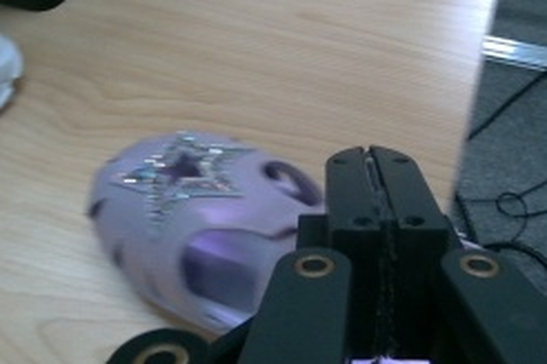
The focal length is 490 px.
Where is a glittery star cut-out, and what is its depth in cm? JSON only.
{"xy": [183, 174], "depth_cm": 16.9}
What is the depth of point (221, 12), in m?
0.320
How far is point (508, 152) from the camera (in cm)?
103.8
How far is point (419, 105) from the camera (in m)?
0.258
